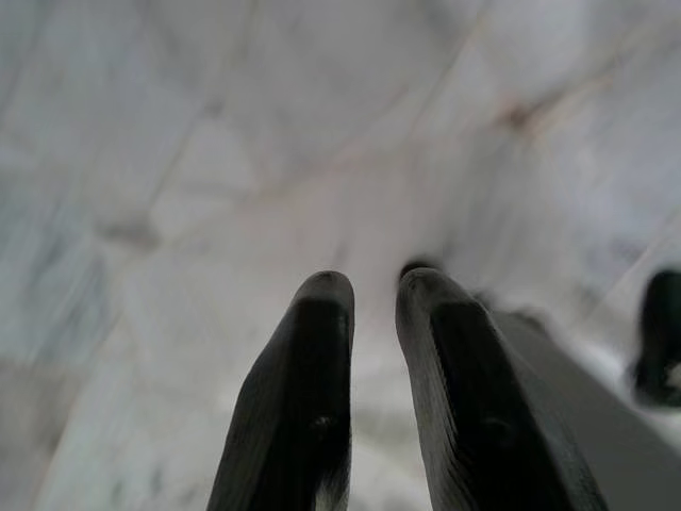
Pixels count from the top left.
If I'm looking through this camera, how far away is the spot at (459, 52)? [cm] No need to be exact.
Roughly 66cm from the viewpoint.
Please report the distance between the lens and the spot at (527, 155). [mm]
The spot at (527, 155) sits about 646mm away.
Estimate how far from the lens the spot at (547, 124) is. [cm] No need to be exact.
64cm or so.
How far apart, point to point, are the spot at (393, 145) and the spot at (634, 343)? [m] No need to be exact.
That's roughly 0.46m.
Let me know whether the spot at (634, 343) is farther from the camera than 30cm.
Yes
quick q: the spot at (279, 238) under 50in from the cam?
Yes
